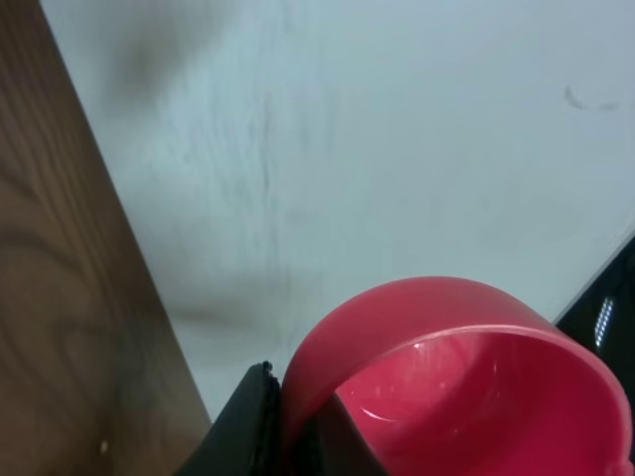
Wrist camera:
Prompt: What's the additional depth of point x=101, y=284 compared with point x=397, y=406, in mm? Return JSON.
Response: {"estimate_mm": 259}

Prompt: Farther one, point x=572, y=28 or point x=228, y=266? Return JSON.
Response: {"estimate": "point x=228, y=266"}

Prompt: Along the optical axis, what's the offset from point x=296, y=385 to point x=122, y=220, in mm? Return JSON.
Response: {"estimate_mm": 295}

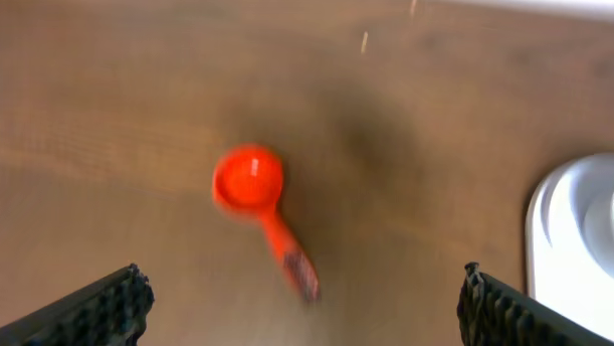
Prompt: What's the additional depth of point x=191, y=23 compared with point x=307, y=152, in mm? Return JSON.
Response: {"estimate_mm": 75}

